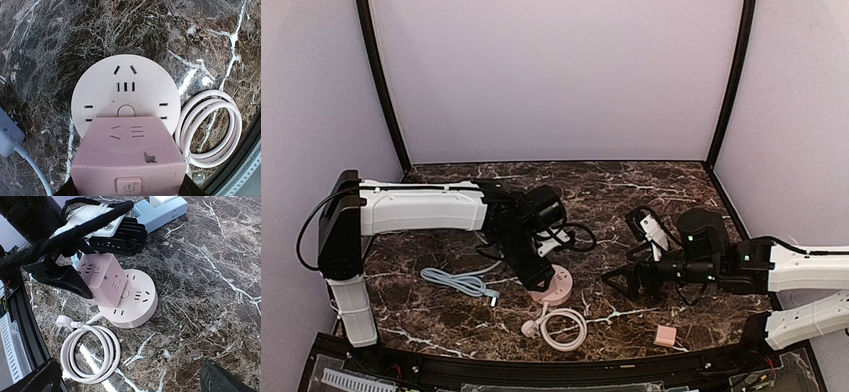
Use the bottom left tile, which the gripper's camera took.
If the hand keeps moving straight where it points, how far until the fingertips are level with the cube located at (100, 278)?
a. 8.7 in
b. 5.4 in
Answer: b. 5.4 in
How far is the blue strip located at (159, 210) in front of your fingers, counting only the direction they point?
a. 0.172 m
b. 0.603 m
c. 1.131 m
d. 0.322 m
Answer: d. 0.322 m
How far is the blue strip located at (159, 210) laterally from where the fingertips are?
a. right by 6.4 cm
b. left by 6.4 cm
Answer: a. right by 6.4 cm
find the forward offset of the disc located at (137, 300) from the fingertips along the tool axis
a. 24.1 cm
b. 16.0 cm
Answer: b. 16.0 cm
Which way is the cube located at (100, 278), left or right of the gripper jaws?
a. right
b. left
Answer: b. left
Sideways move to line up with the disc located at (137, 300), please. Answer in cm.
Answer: Right by 1.0 cm
